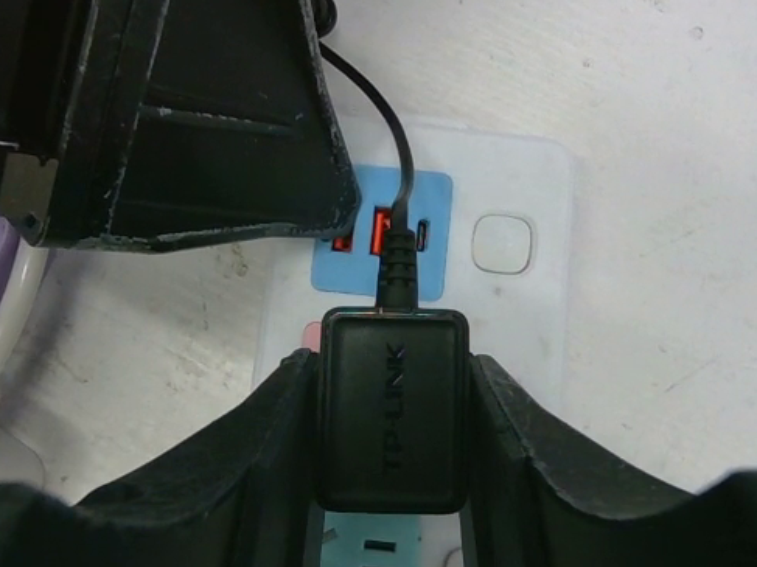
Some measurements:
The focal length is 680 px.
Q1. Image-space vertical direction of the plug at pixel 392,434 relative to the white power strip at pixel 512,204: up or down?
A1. Down.

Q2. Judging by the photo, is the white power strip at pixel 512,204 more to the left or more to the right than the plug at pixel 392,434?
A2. Right.

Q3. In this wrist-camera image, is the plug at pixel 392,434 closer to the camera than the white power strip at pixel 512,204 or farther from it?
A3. Closer.

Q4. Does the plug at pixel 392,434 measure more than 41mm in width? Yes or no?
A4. No.

